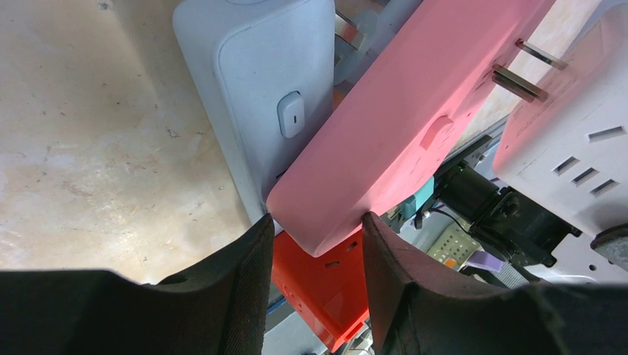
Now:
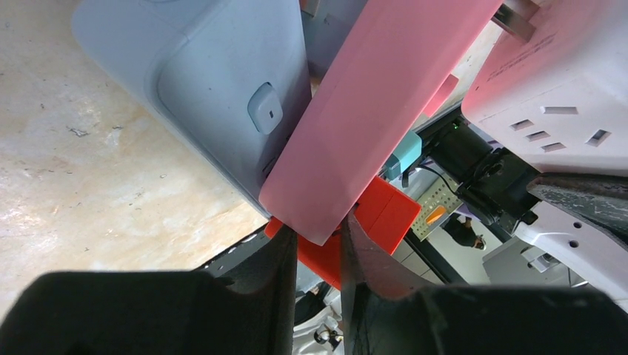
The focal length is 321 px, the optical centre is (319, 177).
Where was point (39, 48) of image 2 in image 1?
[168, 57]
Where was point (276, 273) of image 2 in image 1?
on the gripper
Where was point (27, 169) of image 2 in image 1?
[128, 163]
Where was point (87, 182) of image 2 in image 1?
[165, 184]
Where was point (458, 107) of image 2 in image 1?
[462, 151]
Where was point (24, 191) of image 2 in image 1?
[120, 185]
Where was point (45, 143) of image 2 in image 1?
[147, 140]
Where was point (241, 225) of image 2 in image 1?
hidden
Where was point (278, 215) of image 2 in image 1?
moved
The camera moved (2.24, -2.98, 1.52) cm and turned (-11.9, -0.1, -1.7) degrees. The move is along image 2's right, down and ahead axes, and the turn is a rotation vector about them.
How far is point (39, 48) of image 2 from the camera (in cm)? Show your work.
Match in image 1: (168, 57)
Lens distortion: small
Corrected for the turn = (168, 57) rotated by (11.9, 0.1, 1.7) degrees = (157, -32)
Disparity in x = 157 - 39 = 118 px
Pixels from centre = 157 - 319 = -162 px
Depth = (focal length * move right - pixels from centre * move ahead) / disparity = (321 * 2.24 - (-162) * 1.52) / 118 = (719.04 - (-246.24)) / 118 = 965.28 / 118 = 8.2 cm
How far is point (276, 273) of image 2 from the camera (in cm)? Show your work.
Match in image 1: it moves with the camera, so can't triangulate
Depth ≈ 7.9 cm
